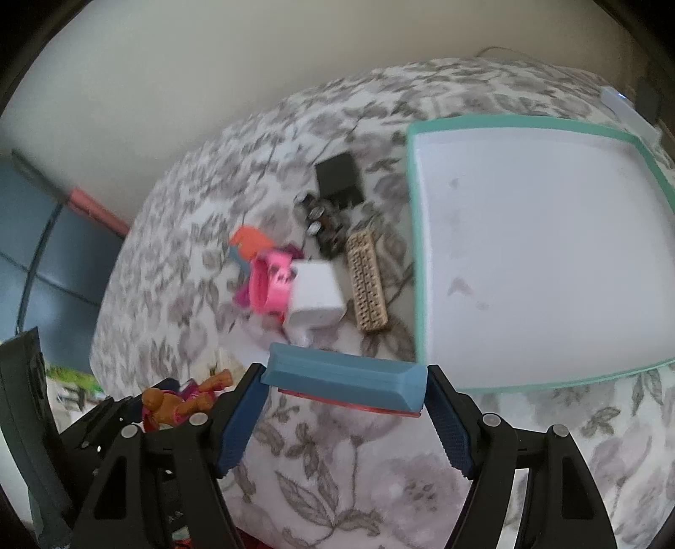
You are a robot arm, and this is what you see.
Q1. Could you estimate how far the spot at pixel (x=403, y=117) is from the camera? Reply in plain English.
A1. The depth is 259 mm.

Q2. I need to know which of the spot at pixel (x=379, y=226) and the spot at pixel (x=379, y=518) is farther from the camera. Reply in plain English.
A2. It's the spot at pixel (x=379, y=226).

Q3. the spot at pixel (x=295, y=303) further than 380 mm from cam
A3. No.

Q4. What is the depth value of the spot at pixel (x=324, y=478)? Reply in plain English.
A4. Around 158 mm.

Q5. What depth would a depth sensor at the camera report for the spot at pixel (x=294, y=391)? Reply in plain English.
A5. The depth is 98 mm.

Q6. Let me know the depth of the spot at pixel (x=256, y=405). Reply in plain English.
A6. I'd say 95 mm.

Q7. dist the spot at pixel (x=403, y=117) to the spot at pixel (x=324, y=478)? Reply in plain English.
A7. Straight line: 381 mm.

